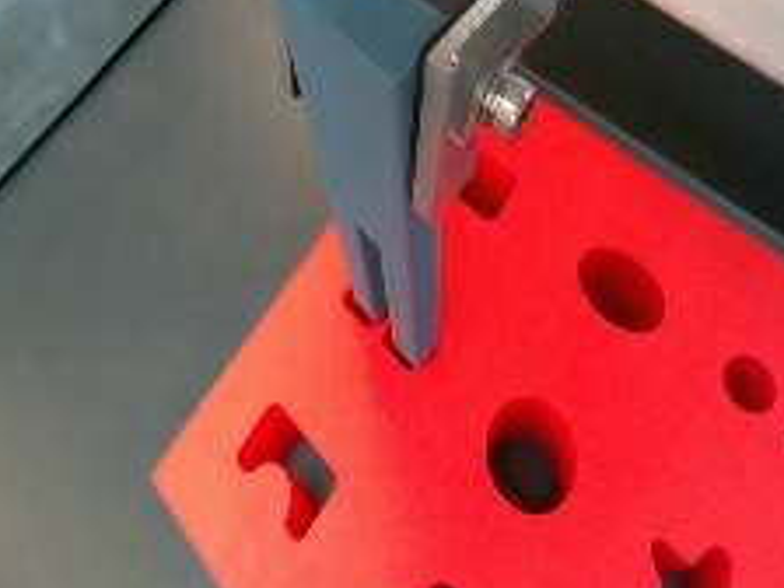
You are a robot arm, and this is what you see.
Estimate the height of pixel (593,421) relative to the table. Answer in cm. It's 4.9 cm up.
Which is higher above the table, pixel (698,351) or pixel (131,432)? It's pixel (698,351).
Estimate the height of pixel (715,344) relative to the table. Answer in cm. Its height is 4.9 cm.
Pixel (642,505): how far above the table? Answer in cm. Its height is 4.9 cm.
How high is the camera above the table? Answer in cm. The camera is at 28.1 cm.
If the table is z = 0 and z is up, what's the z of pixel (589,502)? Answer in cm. Its height is 4.9 cm.
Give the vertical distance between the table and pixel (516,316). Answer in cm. It's 4.9 cm up.
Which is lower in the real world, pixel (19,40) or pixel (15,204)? Pixel (15,204) is lower.
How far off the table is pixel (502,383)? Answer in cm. It's 4.9 cm up.
